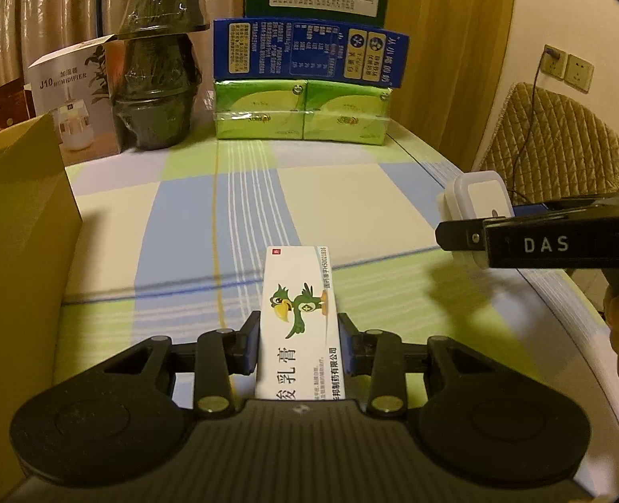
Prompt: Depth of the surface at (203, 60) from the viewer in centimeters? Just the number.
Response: 37.9

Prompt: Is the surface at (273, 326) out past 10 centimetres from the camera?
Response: yes

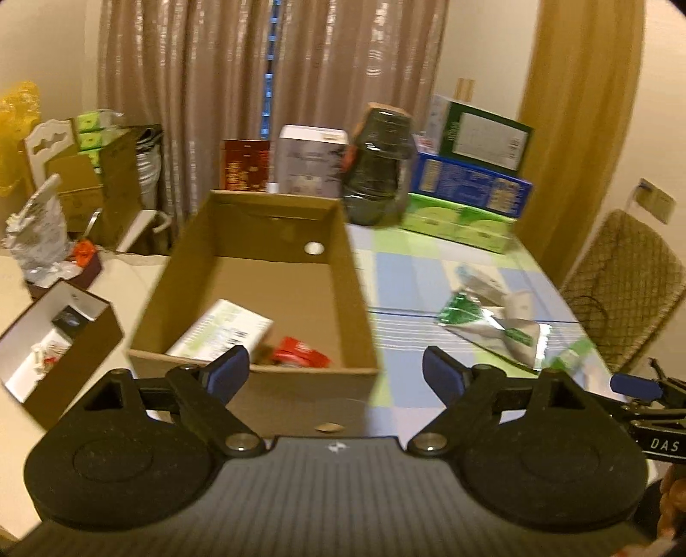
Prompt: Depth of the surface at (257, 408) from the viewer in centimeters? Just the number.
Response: 25.9

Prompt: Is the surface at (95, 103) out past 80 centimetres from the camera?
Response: yes

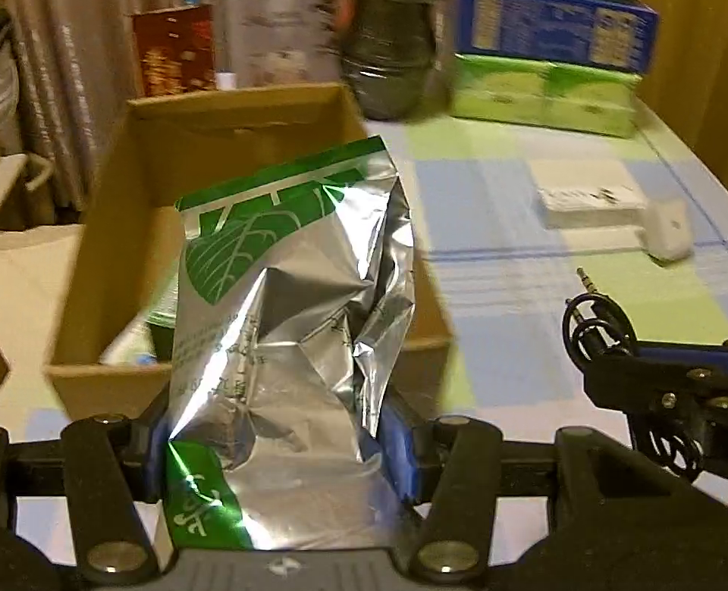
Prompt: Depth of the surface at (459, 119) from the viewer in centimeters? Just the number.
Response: 74.1

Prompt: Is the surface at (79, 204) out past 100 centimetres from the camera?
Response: yes

